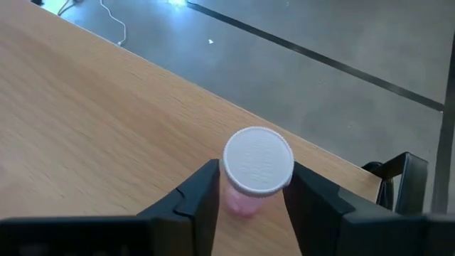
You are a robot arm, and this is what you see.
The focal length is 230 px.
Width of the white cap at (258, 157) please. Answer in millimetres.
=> Around 26mm across.
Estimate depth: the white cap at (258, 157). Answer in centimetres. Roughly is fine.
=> I'd estimate 9cm.
